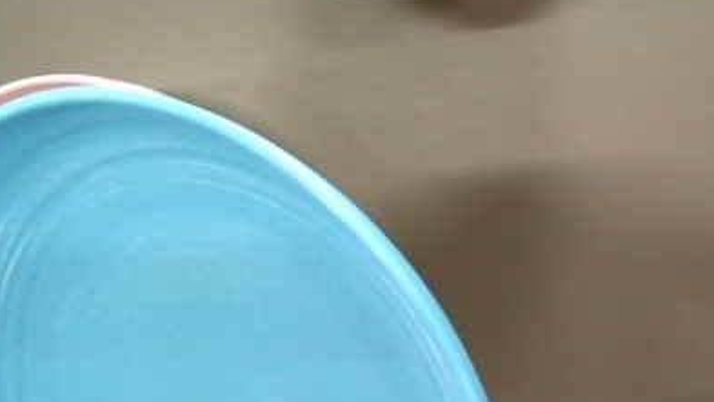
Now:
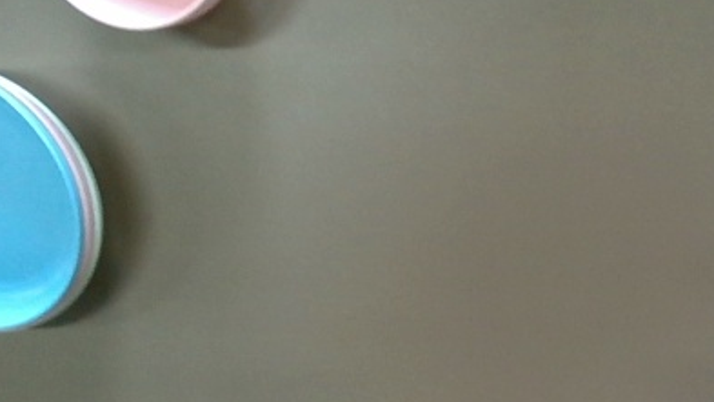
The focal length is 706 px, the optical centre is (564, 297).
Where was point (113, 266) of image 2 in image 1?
hidden
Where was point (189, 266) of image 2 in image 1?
hidden
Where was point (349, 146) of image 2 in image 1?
out of view
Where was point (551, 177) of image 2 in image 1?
out of view
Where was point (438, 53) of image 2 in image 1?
out of view
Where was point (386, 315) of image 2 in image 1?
out of view
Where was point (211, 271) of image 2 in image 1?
hidden
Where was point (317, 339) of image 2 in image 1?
out of view
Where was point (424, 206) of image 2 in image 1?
out of view
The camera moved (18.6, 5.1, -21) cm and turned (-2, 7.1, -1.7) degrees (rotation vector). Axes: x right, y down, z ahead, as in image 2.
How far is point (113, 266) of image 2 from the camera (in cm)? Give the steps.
Match in image 1: hidden, so can't triangulate
Depth ≈ 54.9 cm
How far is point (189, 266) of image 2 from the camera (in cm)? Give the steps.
Match in image 1: hidden, so can't triangulate
Depth ≈ 54.5 cm
